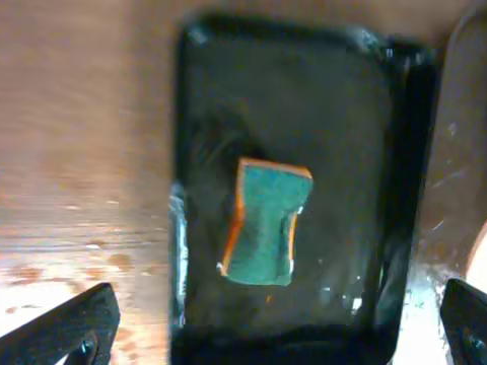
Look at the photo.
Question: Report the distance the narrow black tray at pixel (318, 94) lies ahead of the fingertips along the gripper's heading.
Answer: 203 mm

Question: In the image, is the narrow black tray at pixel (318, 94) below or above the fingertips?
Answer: above

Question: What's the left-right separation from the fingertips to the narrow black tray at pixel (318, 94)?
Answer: 29 mm to the right

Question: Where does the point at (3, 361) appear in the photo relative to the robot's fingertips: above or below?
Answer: below

